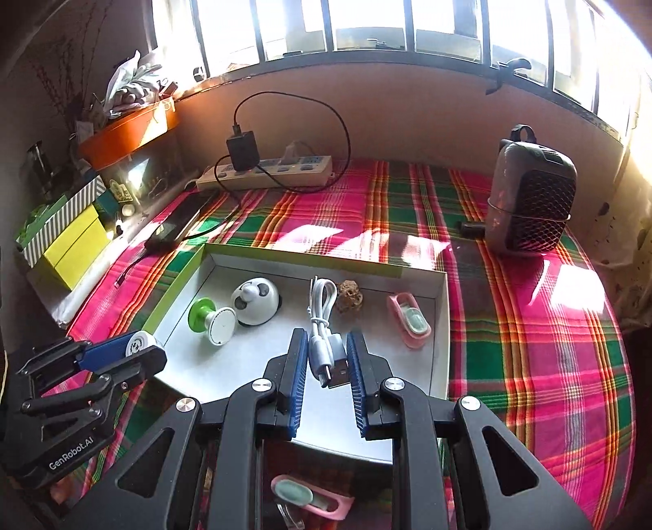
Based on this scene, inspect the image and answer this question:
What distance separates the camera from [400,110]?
1.174 feet

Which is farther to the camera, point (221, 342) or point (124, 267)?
point (124, 267)

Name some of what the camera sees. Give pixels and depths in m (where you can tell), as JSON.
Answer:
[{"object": "gadget", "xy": [256, 302], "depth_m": 0.207}, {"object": "spool", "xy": [212, 320], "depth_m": 0.179}, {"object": "bundled white USB cable", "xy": [324, 326]}, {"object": "walnut", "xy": [349, 296], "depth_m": 0.189}, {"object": "small grey heater", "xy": [530, 204], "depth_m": 0.179}]

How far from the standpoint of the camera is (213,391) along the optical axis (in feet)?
0.561

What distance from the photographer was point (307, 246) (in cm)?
27.6

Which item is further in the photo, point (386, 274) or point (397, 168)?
point (397, 168)

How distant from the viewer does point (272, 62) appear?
0.341 metres

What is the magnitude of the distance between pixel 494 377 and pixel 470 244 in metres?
0.160

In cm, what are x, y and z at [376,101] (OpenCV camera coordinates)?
(9.2, -30.1, 35.7)

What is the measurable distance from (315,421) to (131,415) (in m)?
0.175

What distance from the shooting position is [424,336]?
0.543 ft

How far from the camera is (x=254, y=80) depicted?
0.370 metres

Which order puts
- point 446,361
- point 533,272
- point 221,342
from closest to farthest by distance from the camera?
point 446,361
point 221,342
point 533,272

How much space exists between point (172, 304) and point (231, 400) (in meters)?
0.184

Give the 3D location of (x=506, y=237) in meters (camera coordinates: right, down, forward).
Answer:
(0.193, -0.038, 0.212)

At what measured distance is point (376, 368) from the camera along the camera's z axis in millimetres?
88

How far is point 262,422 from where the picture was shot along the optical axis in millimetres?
64

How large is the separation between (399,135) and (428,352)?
0.385 meters
